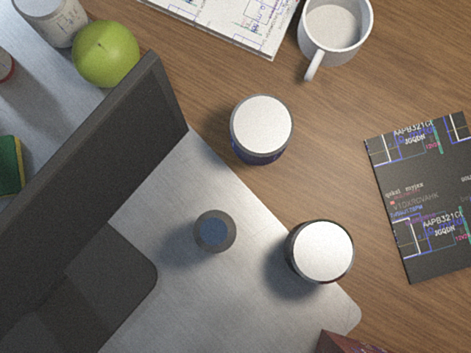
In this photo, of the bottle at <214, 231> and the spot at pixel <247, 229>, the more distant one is the spot at pixel <247, 229>.
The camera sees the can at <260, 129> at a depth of 32 inches.
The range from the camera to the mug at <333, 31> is 36 inches.
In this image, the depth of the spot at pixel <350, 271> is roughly 35 inches.
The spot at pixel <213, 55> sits 36 inches from the camera.
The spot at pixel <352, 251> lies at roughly 31 inches from the camera.
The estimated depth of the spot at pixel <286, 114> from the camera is 32 inches.
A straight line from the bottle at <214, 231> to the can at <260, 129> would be 5 inches long.
